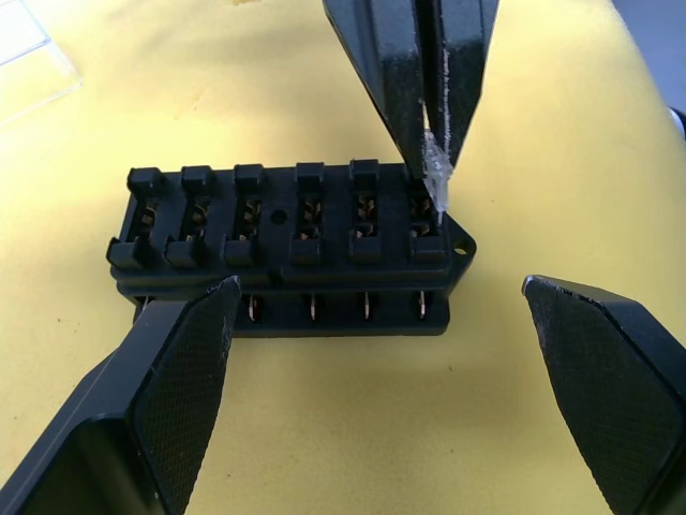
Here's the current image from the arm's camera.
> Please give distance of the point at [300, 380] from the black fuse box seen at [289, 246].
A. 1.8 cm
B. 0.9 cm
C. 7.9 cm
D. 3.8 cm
D
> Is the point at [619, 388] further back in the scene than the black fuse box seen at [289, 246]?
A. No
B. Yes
A
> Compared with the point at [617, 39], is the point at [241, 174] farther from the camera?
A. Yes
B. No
B
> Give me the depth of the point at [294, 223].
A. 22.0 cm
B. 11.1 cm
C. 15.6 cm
B
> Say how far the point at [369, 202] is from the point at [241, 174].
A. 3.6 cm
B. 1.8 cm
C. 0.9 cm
A
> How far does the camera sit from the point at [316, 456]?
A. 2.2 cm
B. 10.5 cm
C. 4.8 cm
B
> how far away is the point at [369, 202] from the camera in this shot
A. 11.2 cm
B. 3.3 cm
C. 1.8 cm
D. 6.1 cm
A
